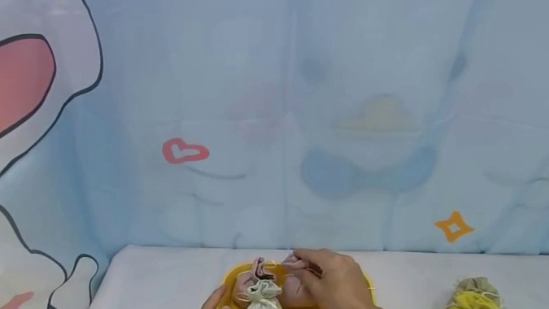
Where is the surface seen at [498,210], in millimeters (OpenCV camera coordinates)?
(380, 105, 661)

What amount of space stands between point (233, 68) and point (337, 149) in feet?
0.66

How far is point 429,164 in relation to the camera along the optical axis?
60.5 cm

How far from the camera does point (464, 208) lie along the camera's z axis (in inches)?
26.27

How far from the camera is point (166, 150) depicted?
0.60 metres

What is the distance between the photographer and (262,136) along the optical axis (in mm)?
597

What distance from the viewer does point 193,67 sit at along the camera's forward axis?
1.728 ft

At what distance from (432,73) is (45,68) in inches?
18.39

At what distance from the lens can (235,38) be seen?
49.8 centimetres

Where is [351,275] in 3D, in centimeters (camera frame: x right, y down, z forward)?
(10.8, 18.7, 54.1)

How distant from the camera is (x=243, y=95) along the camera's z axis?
0.55 m

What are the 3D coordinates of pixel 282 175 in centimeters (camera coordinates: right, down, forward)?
(1.4, 3.8, 64.8)

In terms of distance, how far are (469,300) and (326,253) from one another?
22.9 cm

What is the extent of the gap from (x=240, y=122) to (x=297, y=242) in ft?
1.03

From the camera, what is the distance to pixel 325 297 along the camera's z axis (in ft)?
1.73

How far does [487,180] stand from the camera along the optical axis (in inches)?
24.12
